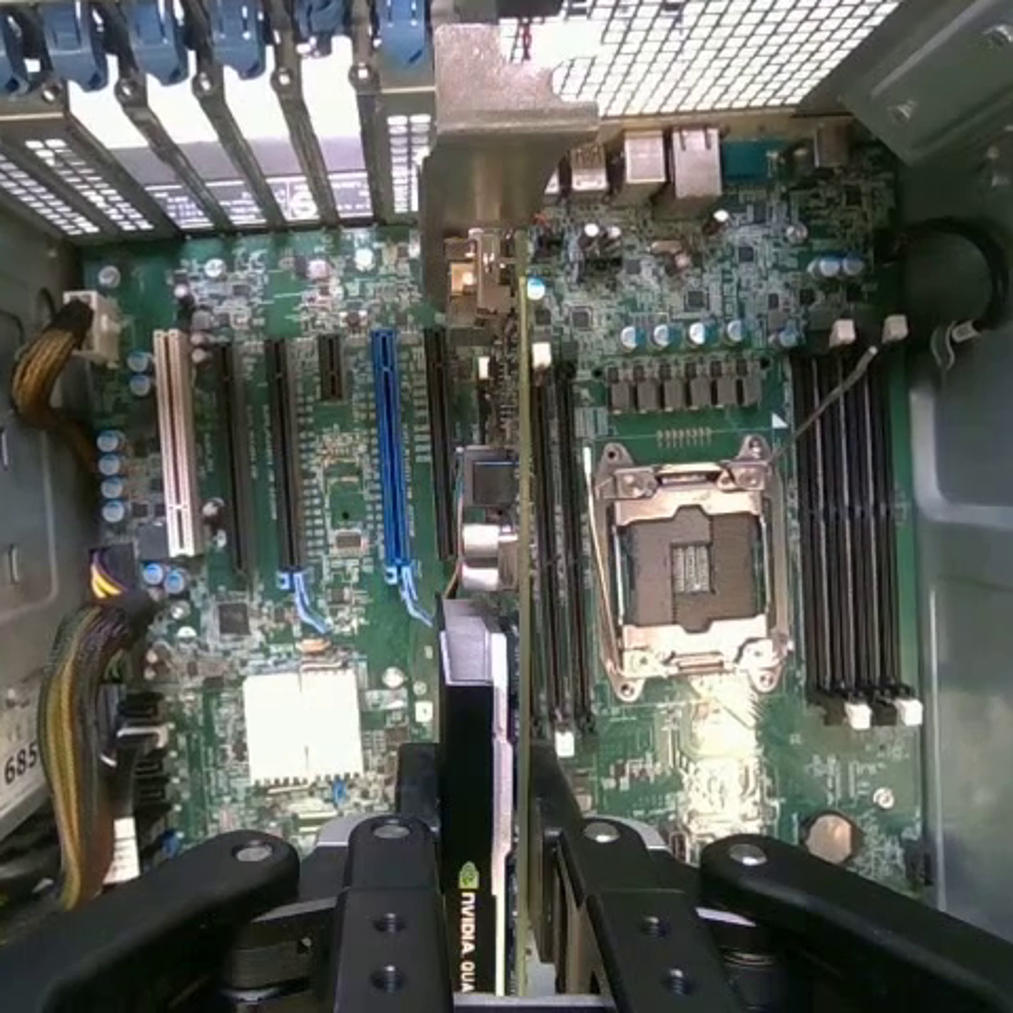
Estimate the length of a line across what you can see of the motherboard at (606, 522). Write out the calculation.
Actual size: about 31.9 cm
Edges: (101, 541), (911, 512)
Apparent size = sqrt((911 - 101)^2 + (541 - 512)^2) = 811 px
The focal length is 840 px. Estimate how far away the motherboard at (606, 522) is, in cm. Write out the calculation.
Distance from the camera = focal length * actual size / apparent size = 840 * 31.9 / 811 = 33.0 cm
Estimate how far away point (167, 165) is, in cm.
25.6
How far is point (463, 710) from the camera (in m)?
0.134
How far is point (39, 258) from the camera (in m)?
0.301
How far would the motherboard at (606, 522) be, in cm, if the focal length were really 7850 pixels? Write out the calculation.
Distance from the camera = focal length * actual size / apparent size = 7850 * 31.9 / 811 = 308.8 cm
